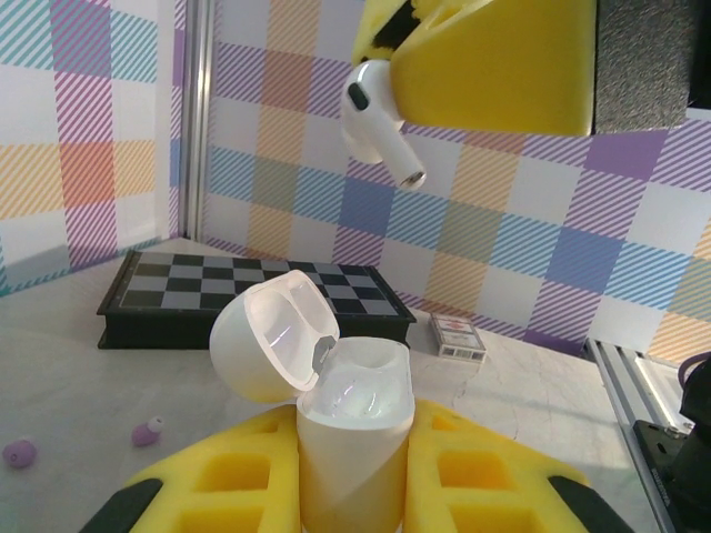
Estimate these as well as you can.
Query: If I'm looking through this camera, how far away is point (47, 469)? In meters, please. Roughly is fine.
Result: 0.31 meters
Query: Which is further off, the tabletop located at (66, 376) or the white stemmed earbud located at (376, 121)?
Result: the tabletop
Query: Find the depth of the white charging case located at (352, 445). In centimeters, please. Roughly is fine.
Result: 7 centimeters
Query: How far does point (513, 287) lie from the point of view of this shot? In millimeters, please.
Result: 702 millimeters
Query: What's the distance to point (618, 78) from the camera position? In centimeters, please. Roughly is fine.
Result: 8 centimeters
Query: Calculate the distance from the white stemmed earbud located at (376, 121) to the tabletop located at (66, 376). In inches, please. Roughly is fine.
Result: 17 inches
